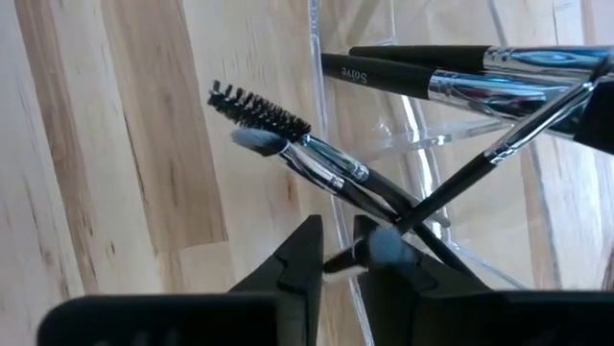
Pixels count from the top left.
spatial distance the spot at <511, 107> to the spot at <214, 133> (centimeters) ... 14.1
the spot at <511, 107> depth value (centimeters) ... 8.1
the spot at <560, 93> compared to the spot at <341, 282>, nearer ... spot at <560, 93>
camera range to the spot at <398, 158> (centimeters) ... 17.8
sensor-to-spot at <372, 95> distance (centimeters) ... 17.5
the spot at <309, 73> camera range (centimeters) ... 17.3
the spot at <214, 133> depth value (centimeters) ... 17.3
